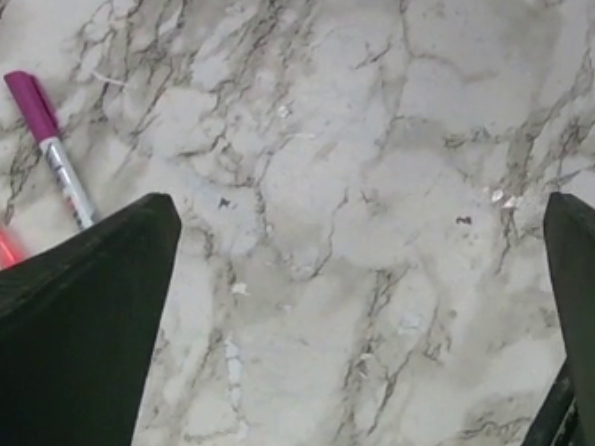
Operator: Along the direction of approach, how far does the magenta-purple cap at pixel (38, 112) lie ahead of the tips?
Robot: 0.156 meters
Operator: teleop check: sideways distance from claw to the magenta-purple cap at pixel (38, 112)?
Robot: 0.179 meters to the left
